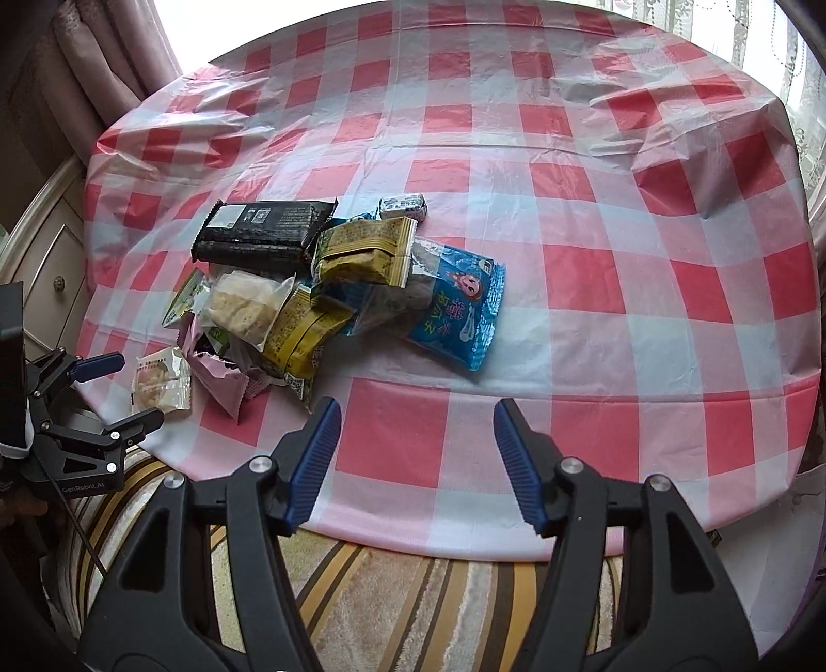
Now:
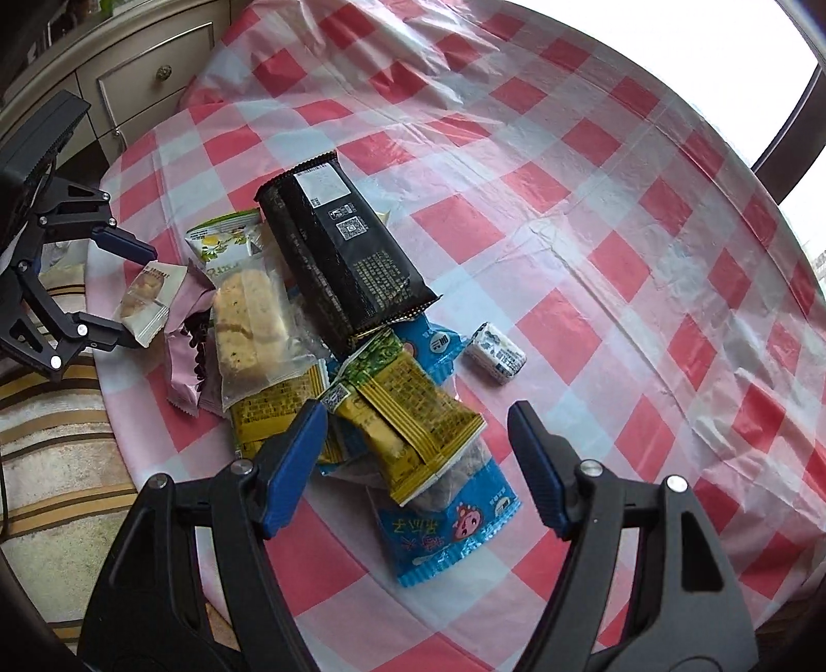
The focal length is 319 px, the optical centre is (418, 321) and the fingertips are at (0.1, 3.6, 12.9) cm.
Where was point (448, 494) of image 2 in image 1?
[431, 269]
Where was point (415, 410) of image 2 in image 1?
[362, 235]
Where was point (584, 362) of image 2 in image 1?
[467, 176]
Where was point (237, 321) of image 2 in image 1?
[234, 307]
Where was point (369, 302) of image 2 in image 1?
[299, 231]
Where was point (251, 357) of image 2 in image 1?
[256, 307]
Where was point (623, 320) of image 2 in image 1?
[476, 141]
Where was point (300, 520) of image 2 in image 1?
[367, 396]
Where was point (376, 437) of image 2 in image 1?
[351, 261]
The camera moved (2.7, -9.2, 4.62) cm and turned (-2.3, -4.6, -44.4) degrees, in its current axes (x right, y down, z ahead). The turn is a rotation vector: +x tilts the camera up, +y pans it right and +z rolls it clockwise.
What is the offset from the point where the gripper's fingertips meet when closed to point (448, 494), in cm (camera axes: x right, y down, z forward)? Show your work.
In image 1: (431, 269)
Lens distortion: too large to triangulate
Estimated depth ≈ 12.3 cm
Right of the camera ≈ 1.3 cm
Down from the camera ≈ 7.5 cm
Offset = (right, down, depth) - fingertips = (1.3, 7.5, 12.3) - (0.1, 3.6, 12.9) = (1.2, 3.9, -0.6) cm
Would closing now pinch that exact spot? no
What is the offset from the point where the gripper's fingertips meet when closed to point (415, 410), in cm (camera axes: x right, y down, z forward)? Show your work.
In image 1: (362, 235)
Lens distortion: small
With the camera's turn undone = (362, 235) rotated by (2.3, 4.6, 44.4) degrees = (466, 217)
Disparity in y = 217 - 410 = -193 px
Pixels from centre = 217 - 321 = -104 px
Depth = (focal length · move down - pixels from centre · move ahead) / disparity = (319 · (-9.2) - (-104) · 4.62) / (-193) = (-2934.8 - (-480.48)) / (-193) = -2454.32 / (-193) = 12.7 cm
Right of the camera = (x - centre x) · depth / focal length = (415 - 418) · 12.7 / 319 = -0.1 cm
Down from the camera = (y - centre y) · depth / focal length = (410 - 321) · 12.7 / 319 = 3.5 cm
Offset = (right, down, depth) - fingertips = (-0.1, 3.5, 12.7) - (0.1, 3.6, 12.9) = (-0.2, -0.1, -0.2) cm
Would closing now pinch that exact spot? yes
